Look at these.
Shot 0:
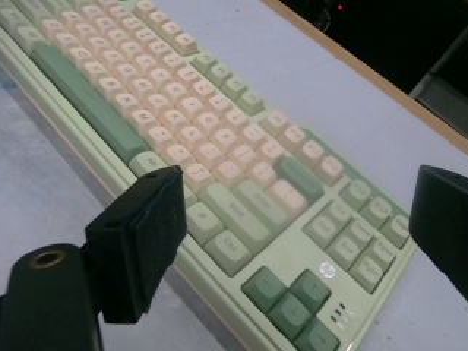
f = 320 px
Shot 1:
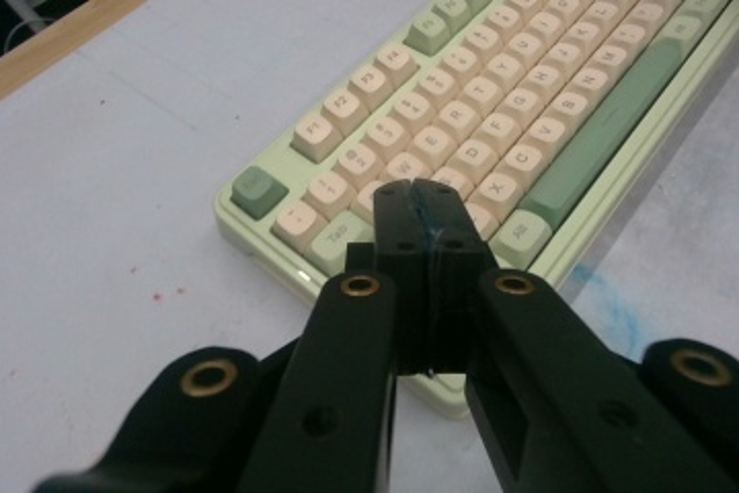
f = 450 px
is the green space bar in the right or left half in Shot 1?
right
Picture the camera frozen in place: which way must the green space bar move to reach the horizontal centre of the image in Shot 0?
right
